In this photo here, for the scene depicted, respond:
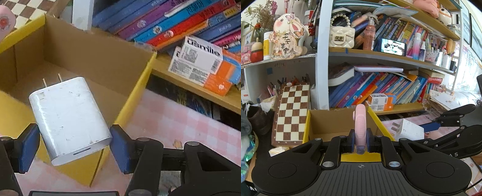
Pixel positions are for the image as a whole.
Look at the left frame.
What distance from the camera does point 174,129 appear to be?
0.433 m

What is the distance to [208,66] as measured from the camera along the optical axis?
0.442 meters

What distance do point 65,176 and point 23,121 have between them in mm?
109

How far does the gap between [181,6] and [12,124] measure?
39.5cm

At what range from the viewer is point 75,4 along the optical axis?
0.433 metres

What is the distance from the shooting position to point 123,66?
423mm

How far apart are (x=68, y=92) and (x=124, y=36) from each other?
1.390 feet

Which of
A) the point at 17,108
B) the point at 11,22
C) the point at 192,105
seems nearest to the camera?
the point at 11,22

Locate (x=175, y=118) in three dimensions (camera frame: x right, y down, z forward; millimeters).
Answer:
(112, 42, 453)

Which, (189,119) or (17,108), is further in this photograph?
(189,119)

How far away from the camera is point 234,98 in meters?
0.476

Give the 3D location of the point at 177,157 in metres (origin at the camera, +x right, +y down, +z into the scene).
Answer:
(0.025, 0.025, 0.093)

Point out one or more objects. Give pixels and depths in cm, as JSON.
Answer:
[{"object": "white rectangular two-pin plug charger", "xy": [71, 116], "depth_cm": 13.6}, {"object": "white-and-orange carton", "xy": [205, 64], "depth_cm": 44.3}]

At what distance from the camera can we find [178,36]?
480 millimetres

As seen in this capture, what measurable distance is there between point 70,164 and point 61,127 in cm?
18.3

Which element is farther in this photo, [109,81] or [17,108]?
[109,81]

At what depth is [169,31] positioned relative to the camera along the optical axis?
491mm

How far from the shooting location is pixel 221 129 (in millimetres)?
457
